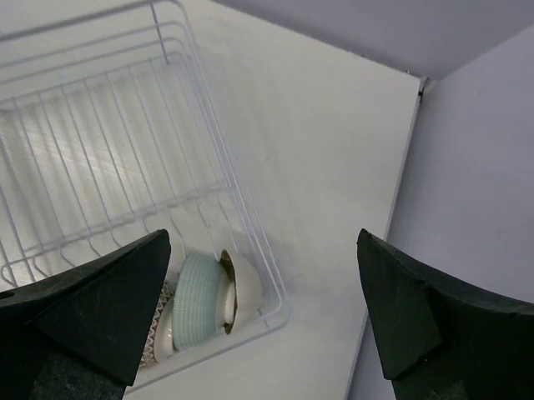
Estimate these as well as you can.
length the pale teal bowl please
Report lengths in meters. roughly 0.100 meters
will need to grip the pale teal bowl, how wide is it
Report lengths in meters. roughly 0.043 meters
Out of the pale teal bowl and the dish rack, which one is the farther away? the dish rack
